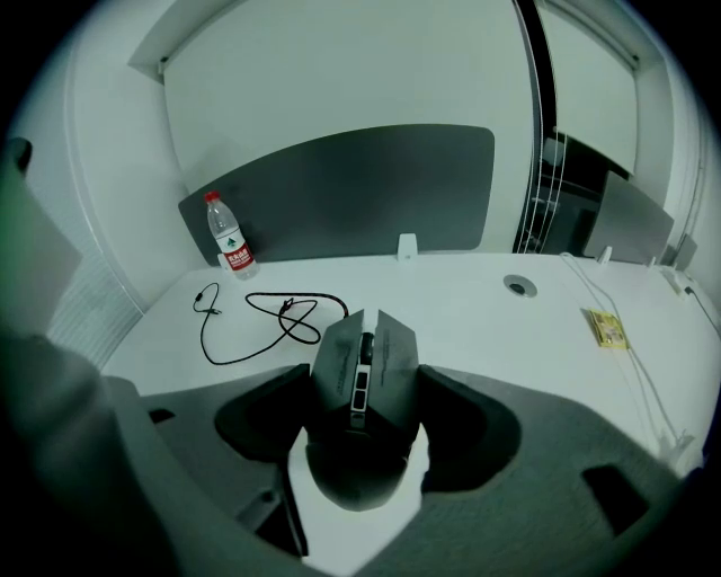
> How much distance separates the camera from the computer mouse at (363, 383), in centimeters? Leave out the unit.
9.1
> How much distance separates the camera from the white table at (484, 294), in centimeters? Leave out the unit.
24.8
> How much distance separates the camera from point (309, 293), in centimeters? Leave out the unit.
31.3
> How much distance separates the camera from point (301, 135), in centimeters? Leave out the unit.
36.3
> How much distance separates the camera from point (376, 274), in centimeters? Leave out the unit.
33.1
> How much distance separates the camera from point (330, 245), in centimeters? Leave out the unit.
37.3
